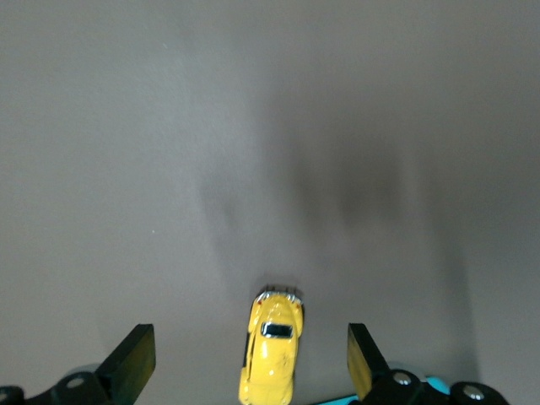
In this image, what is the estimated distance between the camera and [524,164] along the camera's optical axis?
0.894ft

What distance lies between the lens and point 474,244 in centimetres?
28.3

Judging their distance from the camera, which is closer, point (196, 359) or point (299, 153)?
point (299, 153)

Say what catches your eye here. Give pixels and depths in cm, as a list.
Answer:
- car (272, 353): 26.6 cm

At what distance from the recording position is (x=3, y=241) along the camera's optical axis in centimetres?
27.3

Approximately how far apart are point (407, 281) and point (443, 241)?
0.152 ft

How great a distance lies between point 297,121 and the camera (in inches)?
10.35

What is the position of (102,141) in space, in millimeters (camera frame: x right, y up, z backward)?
(-137, 52, -261)

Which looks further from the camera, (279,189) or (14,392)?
(279,189)

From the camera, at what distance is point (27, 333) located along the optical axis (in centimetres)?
28.7

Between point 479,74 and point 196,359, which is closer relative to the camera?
point 479,74

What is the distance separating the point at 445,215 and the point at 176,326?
25.3 cm

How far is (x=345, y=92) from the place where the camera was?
0.853 ft

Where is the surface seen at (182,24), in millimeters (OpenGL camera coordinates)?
(-69, 140, -249)

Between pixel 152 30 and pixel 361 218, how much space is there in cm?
22.3

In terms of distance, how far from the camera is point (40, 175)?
264 mm

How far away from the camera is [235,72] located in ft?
0.838

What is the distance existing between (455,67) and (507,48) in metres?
0.043
